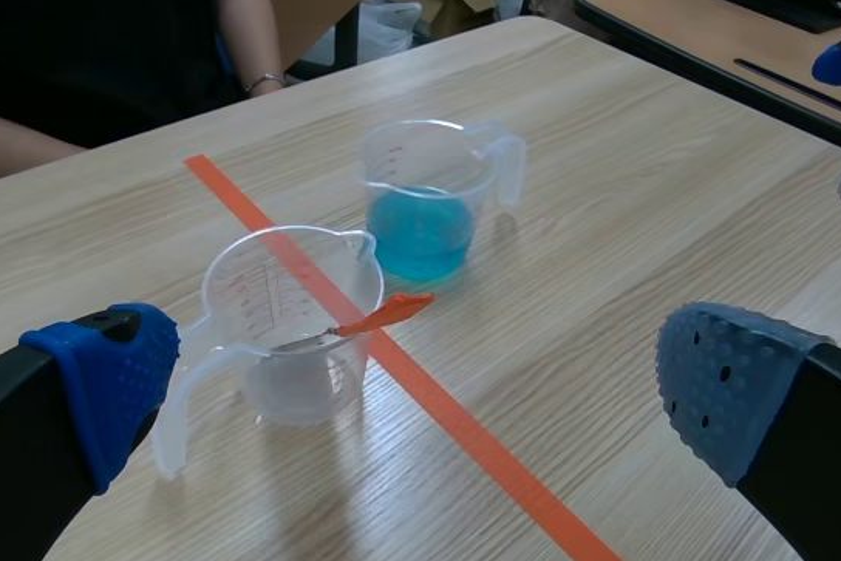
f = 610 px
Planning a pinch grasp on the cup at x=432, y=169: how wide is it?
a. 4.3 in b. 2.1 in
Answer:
a. 4.3 in
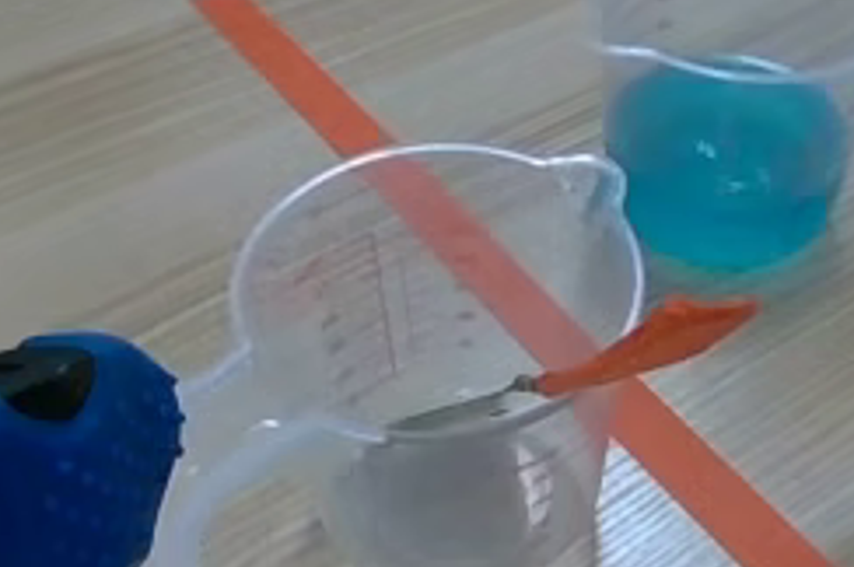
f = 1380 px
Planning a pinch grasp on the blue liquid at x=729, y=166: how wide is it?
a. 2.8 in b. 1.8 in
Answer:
a. 2.8 in
